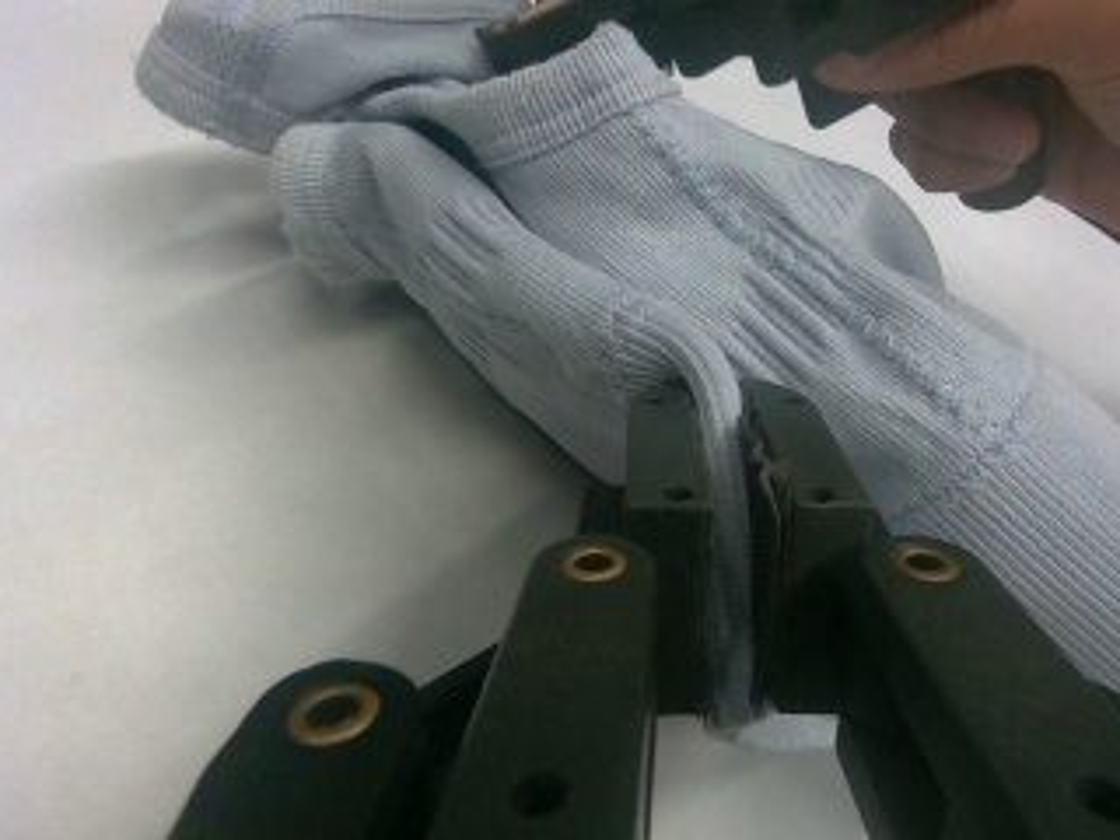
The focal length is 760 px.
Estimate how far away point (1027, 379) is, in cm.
12.8
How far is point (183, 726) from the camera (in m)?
0.134
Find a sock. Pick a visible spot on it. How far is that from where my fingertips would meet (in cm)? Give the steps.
Where the fingertips would meet: pixel (708, 472), depth ≈ 11.4 cm
Sock: pixel (253, 64), depth ≈ 16.8 cm
Ahead = object depth − fingertip depth = 16.8 − 11.4 = 5.4 cm
Right of the fingertips ≈ -9.6 cm
Down from the fingertips ≈ -8.7 cm
Straight-line distance = √(ahead² + right² + down²) = √(5.4² + (-9.6)² + (-8.7)²) = 14.0 cm
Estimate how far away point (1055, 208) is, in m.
0.424
